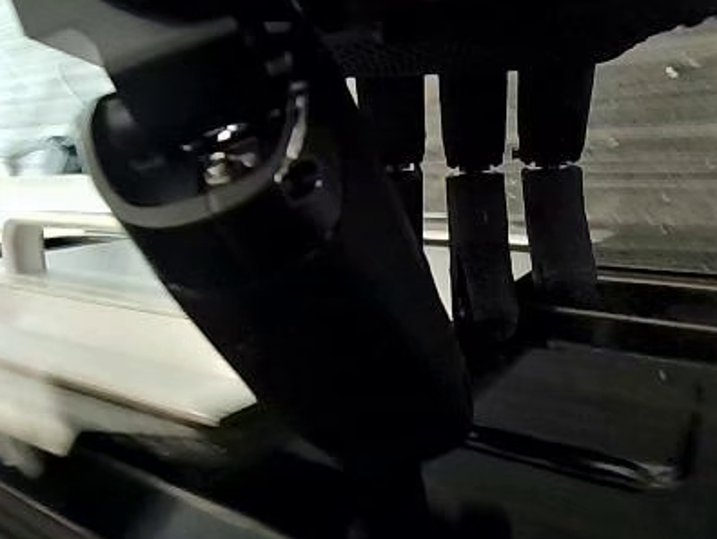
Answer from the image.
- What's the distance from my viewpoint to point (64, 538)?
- It's roughly 11.5 centimeters from the lens.
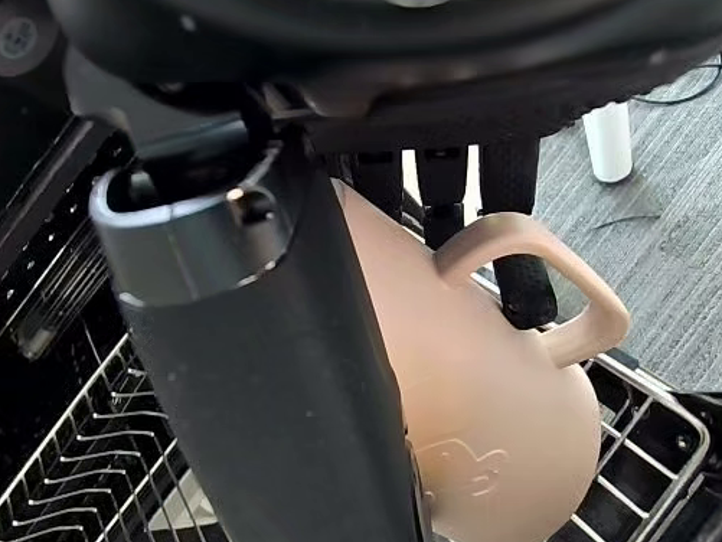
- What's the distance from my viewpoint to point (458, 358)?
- It's roughly 11.0 centimeters from the lens.
